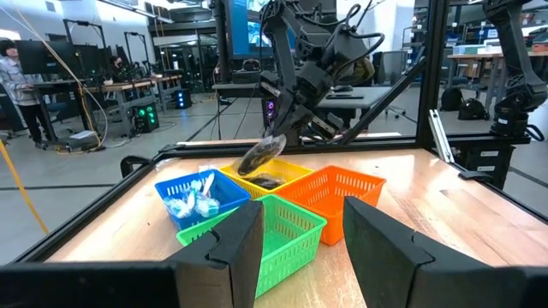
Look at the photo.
sensor-to-point x=345, y=194 distance: 49.6 cm
point x=339, y=265 depth value: 34.8 cm
estimated depth of point x=360, y=231: 8.8 cm
point x=49, y=13 depth from viewpoint: 350.4 cm
nearer of point x=104, y=68 and point x=245, y=193: point x=245, y=193
lens-to-point x=189, y=151 distance: 80.8 cm
